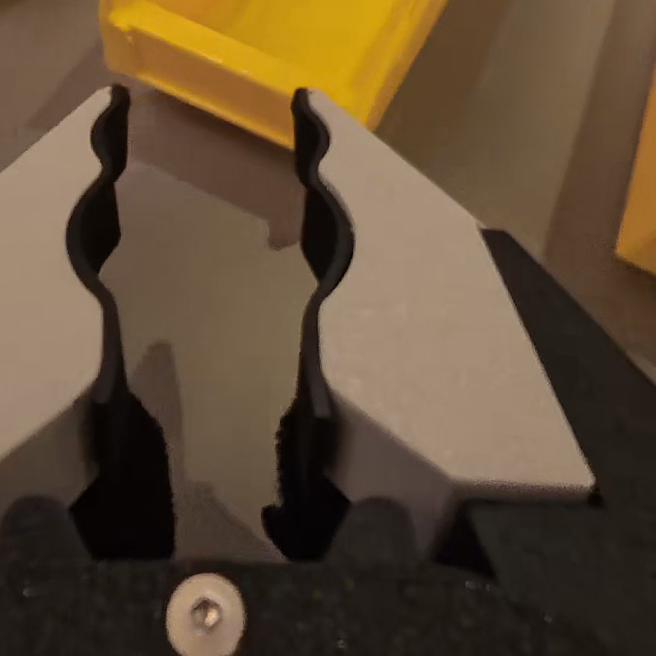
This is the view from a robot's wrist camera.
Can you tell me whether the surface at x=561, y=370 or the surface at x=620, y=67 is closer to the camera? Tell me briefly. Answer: The surface at x=561, y=370 is closest.
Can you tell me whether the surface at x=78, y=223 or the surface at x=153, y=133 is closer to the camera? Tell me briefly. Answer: The surface at x=78, y=223 is closest.
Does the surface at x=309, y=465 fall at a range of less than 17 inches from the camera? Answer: yes
